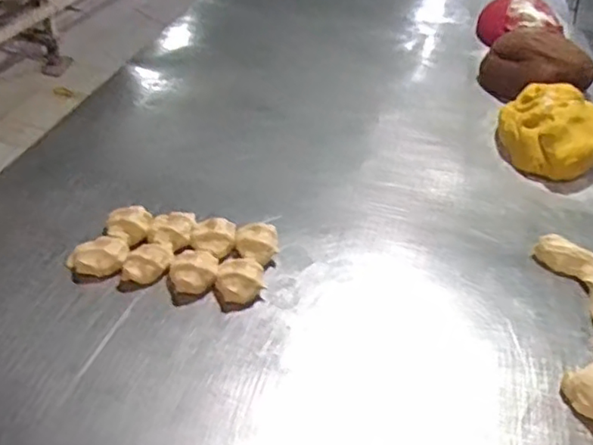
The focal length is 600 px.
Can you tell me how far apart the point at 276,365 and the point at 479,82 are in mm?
851

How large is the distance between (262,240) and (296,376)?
0.20 metres

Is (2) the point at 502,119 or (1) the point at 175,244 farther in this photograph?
(2) the point at 502,119

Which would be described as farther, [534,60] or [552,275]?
[534,60]

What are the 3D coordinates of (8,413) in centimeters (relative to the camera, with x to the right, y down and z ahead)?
(-28.8, 19.1, 60.5)

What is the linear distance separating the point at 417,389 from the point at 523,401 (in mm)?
117

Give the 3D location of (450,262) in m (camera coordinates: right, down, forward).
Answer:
(0.213, 0.056, 0.838)

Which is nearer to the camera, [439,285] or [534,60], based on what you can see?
[439,285]

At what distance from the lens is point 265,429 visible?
0.62 metres

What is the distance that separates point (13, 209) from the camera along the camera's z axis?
0.83 metres

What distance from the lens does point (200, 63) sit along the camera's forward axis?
1.31 metres

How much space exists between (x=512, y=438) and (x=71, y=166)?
711 millimetres

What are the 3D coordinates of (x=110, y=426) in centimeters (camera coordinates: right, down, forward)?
(-18.8, 20.7, 61.3)

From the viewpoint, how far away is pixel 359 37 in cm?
148.5

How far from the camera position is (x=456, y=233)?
89.2 cm

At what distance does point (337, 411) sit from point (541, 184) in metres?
0.56

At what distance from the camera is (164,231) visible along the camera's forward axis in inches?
32.05

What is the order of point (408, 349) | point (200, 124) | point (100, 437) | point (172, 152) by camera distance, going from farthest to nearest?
point (200, 124) > point (172, 152) > point (408, 349) > point (100, 437)

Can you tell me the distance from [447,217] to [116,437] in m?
0.56

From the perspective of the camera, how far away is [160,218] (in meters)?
0.83

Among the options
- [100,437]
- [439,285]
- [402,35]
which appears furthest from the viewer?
[402,35]

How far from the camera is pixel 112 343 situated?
0.69m

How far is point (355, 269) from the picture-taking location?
0.82 metres
